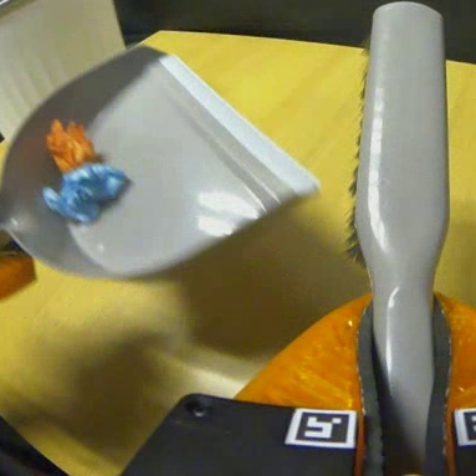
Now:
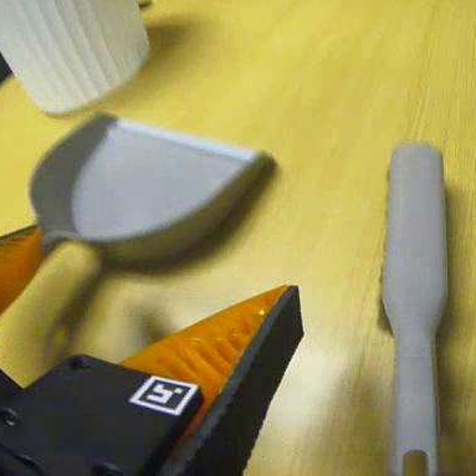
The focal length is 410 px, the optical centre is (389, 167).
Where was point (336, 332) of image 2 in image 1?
hidden
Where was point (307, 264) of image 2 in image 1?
hidden
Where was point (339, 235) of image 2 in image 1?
hidden
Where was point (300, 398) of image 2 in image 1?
hidden
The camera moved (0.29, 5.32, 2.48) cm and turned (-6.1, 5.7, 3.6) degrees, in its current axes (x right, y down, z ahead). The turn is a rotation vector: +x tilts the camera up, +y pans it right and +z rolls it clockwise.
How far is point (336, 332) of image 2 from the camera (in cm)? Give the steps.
In image 1: hidden, so can't triangulate
Depth ≈ 18.0 cm
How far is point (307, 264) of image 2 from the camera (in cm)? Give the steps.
In image 1: hidden, so can't triangulate
Depth ≈ 20.7 cm
